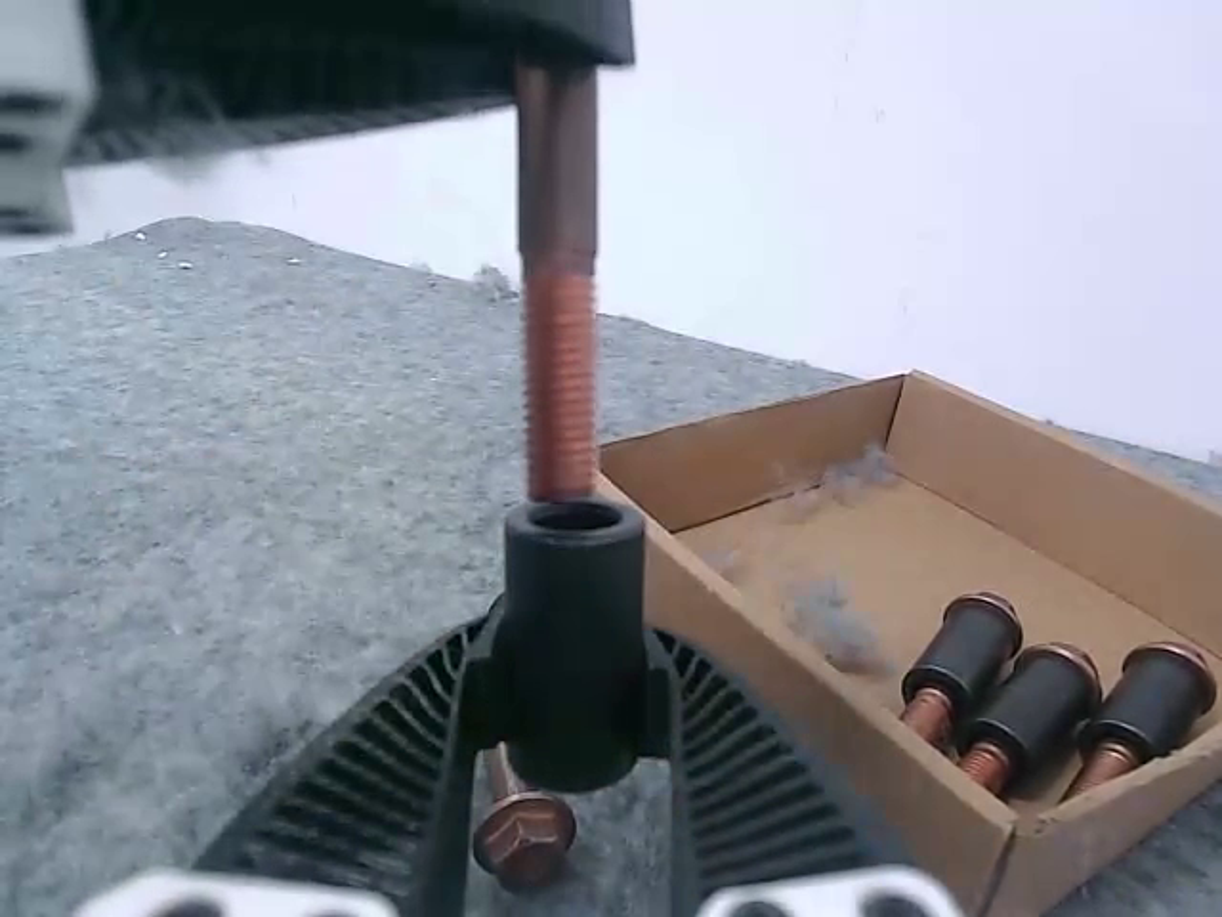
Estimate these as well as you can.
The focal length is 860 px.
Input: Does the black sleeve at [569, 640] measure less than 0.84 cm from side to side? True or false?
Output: False.
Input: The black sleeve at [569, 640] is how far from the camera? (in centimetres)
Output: 10.9 cm.
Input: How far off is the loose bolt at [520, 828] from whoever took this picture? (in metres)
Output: 0.171 m.
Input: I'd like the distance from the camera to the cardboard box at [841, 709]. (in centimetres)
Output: 16.8 cm.
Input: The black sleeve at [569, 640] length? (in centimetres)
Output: 3.8 cm.
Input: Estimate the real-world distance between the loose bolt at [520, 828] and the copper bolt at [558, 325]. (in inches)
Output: 4.4 in.
